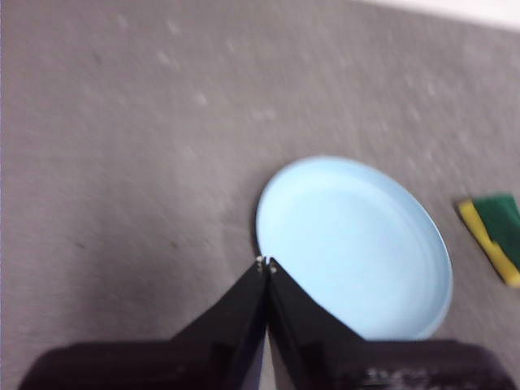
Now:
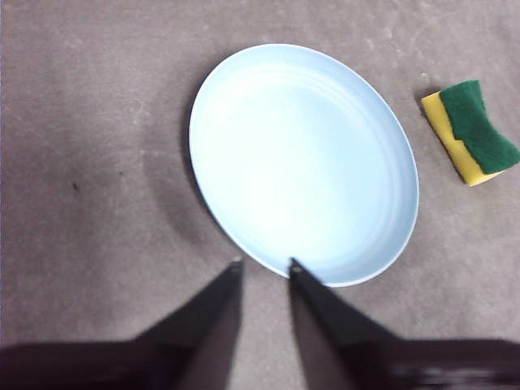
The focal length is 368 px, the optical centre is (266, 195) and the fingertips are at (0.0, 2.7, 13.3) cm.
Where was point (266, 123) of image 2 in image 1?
[317, 215]
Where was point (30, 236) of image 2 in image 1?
[138, 275]
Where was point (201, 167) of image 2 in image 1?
[263, 242]
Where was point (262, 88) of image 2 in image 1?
[315, 189]
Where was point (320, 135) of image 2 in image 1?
[364, 228]
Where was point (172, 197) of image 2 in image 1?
[239, 261]
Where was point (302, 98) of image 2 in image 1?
[350, 199]
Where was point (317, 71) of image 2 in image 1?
[362, 179]
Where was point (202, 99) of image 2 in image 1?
[268, 194]
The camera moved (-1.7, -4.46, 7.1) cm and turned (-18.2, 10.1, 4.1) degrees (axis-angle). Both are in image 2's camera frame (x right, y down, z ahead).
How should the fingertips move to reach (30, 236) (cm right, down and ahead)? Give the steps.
In image 1: (138, 275)
Lens distortion: small
Without the rotation = (138, 275) rotated by (18.2, -10.1, -4.1) degrees = (66, 170)
Shift in y = 170 - 236 = -66 px
Pixels from centre = 170 - 195 = -25 px
Depth = (focal length * move down - pixels from centre * move ahead) / shift = (368 * (-4.46) - (-25) * 7.1) / (-66) = (-1641.28 - (-177.5)) / (-66) = -1463.78 / (-66) = 22.2 cm
Right of the camera = (x - centre x) * depth / focal length = (30 - 266) * 22.2 / 368 = -14.2 cm
Down from the camera = (y - centre y) * depth / focal length = (236 - 195) * 22.2 / 368 = 2.5 cm
From the fingertips = (right, down, depth) - fingertips = (-14.2, 2.5, 22.2) - (0.0, 2.7, 13.3) = (-14.2, -0.2, 8.9) cm
Is that point where the fingertips would close? no
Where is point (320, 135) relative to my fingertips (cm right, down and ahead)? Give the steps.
In image 1: (364, 228)
Lens distortion: small
Without the rotation = (364, 228) rotated by (18.2, -10.1, -4.1) degrees = (296, 105)
Shift in y = 105 - 135 = -30 px
Pixels from centre = 105 - 195 = -90 px
Depth = (focal length * move down - pixels from centre * move ahead) / shift = (368 * (-4.46) - (-90) * 7.1) / (-30) = (-1641.28 - (-639)) / (-30) = -1002.28 / (-30) = 33.4 cm
Right of the camera = (x - centre x) * depth / focal length = (320 - 266) * 33.4 / 368 = 4.9 cm
Down from the camera = (y - centre y) * depth / focal length = (135 - 195) * 33.4 / 368 = -5.4 cm
From the fingertips = (right, down, depth) - fingertips = (4.9, -5.4, 33.4) - (0.0, 2.7, 13.3) = (4.9, -8.1, 20.1) cm
Is that point where the fingertips would close? no
